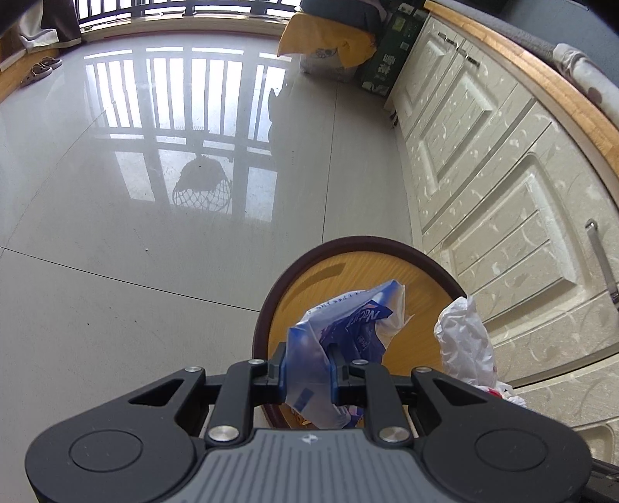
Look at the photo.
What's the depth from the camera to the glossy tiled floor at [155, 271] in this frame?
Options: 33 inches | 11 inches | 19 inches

19 inches

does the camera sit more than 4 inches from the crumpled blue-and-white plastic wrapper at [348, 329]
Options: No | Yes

Yes

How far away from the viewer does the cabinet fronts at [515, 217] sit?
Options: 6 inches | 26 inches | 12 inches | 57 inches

12 inches

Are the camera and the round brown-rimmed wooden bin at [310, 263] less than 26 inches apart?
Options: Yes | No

Yes

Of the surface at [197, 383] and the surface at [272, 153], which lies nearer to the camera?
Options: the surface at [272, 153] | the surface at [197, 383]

the surface at [197, 383]

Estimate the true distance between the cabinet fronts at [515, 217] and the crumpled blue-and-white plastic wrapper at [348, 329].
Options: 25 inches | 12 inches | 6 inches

12 inches

